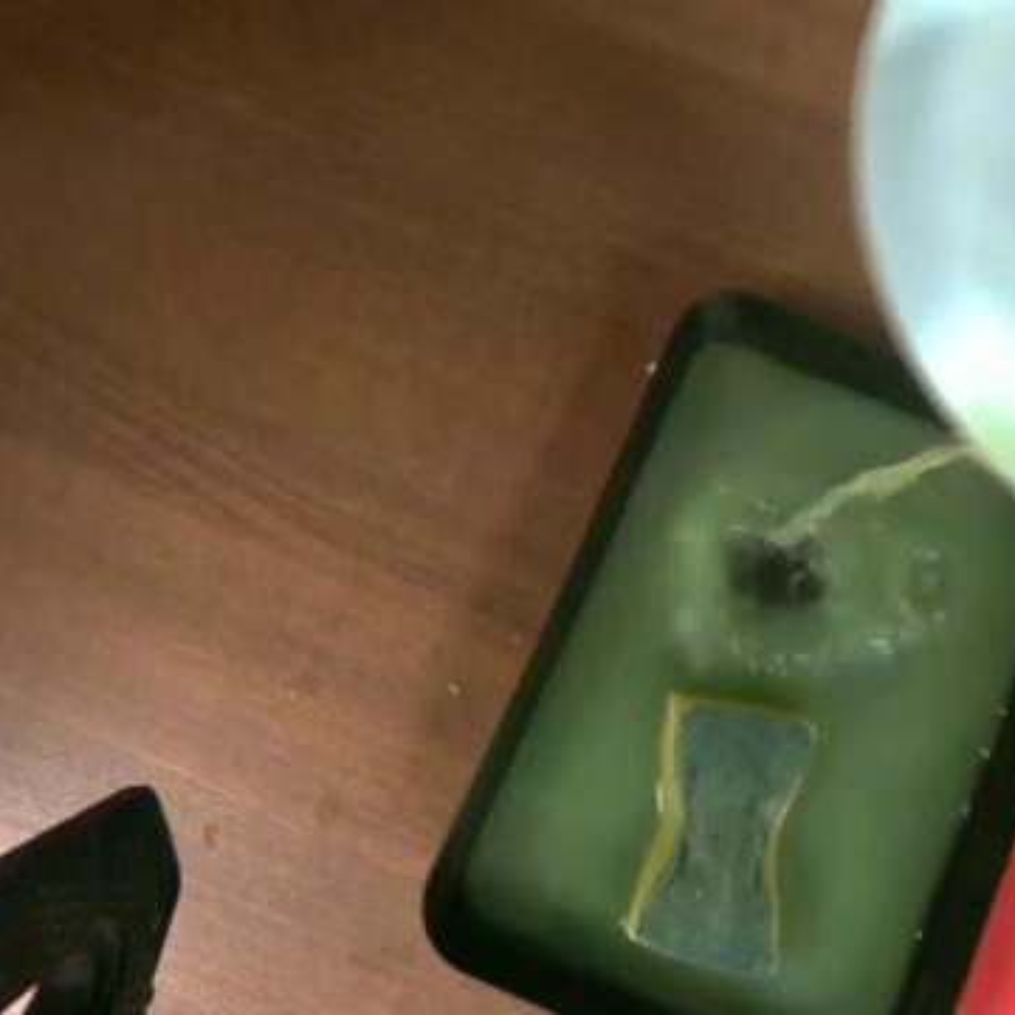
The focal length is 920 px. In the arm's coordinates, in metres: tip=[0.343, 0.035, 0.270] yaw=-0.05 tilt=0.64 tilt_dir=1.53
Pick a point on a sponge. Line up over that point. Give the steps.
Sponge: at (700, 917)
Where the gripper would land: (627, 722)
Gap right in the image ≈ 0.029 m
Gap up in the image ≈ -0.073 m
Image right, in the arm's axes = (cos(yaw), sin(yaw)) = (cos(-0.05), sin(-0.05)) = (0.999, -0.050)
Image up, in the arm's axes = (-sin(yaw), cos(yaw)) = (0.050, 0.999)
Move = gap right × image right + gap up × image up = 0.029 × (0.999, -0.050) + (-0.073) × (0.050, 0.999) = (0.025, -0.074) m
New position = tip + move = (0.343, 0.035) + (0.025, -0.074) = (0.368, -0.039) m
Distance to move = √(0.025² + (-0.074)²) = 0.078 m
Already lined up (within 0.02 m)? 0.078 ≥ 0.02, so no
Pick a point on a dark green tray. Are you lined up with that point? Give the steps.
Dark green tray: at (737, 320)
Where the gripper would land: (627, 722)
Gap right in the image ≈ 0.044 m
Gap up in the image ≈ 0.163 m
Image right, in the arm's axes = (cos(yaw), sin(yaw)) = (cos(-0.05), sin(-0.05)) = (0.999, -0.050)
Image up, in the arm's axes = (-sin(yaw), cos(yaw)) = (0.050, 0.999)
Move = gap right × image right + gap up × image up = 0.044 × (0.999, -0.050) + 0.163 × (0.050, 0.999) = (0.052, 0.161) m
New position = tip + move = (0.343, 0.035) + (0.052, 0.161) = (0.395, 0.196) m
Distance to move = √(0.052² + 0.161²) = 0.169 m
Lined up (within 0.02 m)? 0.169 ≥ 0.02, so no
